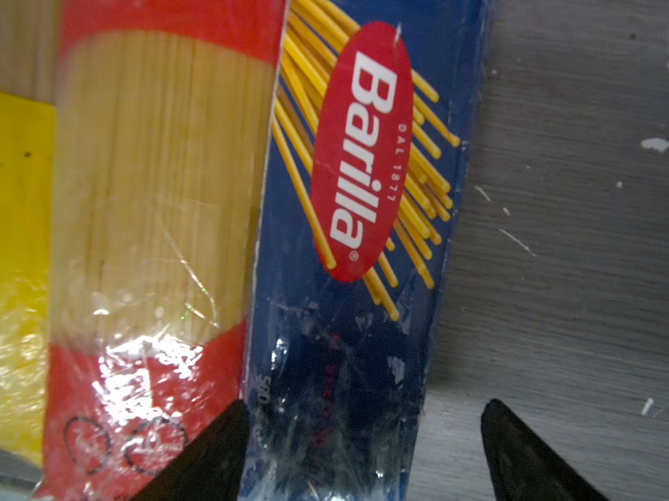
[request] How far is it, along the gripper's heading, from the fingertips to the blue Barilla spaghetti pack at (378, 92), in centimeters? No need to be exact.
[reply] 5 cm
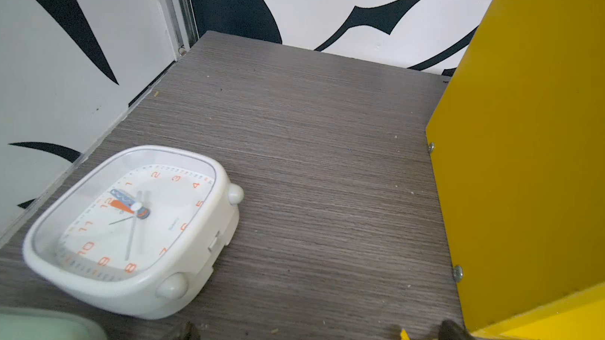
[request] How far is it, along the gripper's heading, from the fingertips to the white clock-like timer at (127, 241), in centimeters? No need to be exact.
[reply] 5 cm
